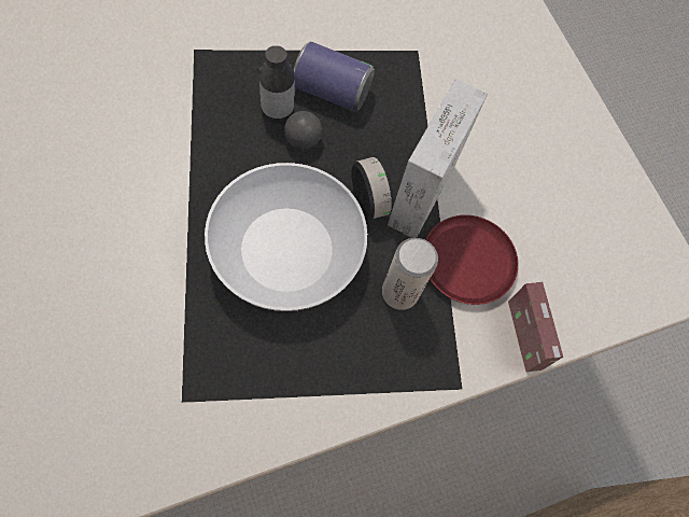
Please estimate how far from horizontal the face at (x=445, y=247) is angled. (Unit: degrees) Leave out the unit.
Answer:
0
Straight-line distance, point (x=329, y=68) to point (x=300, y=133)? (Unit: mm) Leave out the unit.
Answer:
111
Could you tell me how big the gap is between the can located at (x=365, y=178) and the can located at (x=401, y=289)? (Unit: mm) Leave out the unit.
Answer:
80
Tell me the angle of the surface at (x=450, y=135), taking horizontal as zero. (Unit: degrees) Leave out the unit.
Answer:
0
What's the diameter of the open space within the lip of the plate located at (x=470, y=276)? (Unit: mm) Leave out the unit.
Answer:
135
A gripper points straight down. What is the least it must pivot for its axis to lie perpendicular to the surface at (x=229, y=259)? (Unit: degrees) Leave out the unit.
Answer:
43
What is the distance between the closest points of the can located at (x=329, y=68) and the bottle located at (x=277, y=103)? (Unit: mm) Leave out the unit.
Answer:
10
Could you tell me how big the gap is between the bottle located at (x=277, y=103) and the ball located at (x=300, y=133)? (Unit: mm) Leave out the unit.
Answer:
14
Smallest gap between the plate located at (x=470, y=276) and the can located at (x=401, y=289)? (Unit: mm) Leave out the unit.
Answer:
17
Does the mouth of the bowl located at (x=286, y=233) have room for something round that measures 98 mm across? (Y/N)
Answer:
Y
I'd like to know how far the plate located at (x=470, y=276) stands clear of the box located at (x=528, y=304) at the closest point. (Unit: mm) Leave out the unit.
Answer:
10
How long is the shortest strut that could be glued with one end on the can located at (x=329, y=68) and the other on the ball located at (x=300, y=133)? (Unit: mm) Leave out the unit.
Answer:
39
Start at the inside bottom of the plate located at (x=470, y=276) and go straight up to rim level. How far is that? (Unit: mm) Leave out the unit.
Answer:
11
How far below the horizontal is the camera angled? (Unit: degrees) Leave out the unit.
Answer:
67
